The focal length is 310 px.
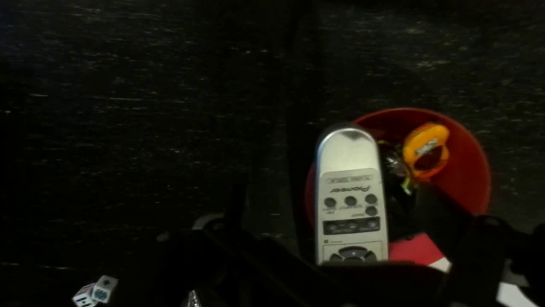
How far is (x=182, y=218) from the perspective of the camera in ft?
0.910

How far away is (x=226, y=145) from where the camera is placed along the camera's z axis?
0.832 ft

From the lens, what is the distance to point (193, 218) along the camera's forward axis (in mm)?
277

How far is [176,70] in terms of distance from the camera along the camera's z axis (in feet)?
0.779

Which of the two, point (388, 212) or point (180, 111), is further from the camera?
point (180, 111)

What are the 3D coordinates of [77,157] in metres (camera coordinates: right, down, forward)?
(-0.168, 0.001, 0.266)

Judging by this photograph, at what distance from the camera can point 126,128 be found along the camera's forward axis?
25.5cm

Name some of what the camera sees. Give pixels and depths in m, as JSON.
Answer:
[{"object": "grey remote", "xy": [350, 187], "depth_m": 0.185}, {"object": "red bowl", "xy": [468, 170], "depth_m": 0.208}]

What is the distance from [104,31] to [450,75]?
255mm

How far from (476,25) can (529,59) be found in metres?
0.046

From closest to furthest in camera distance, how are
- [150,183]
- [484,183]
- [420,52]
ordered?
[484,183]
[420,52]
[150,183]

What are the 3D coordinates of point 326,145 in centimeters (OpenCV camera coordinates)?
(3.0, -0.6, 18.0)

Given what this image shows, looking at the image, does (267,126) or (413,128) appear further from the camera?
(267,126)

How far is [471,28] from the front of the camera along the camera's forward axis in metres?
0.215

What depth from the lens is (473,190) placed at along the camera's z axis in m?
0.207

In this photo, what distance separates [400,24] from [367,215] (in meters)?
0.134

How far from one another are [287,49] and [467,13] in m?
0.124

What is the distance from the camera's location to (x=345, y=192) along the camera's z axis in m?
0.186
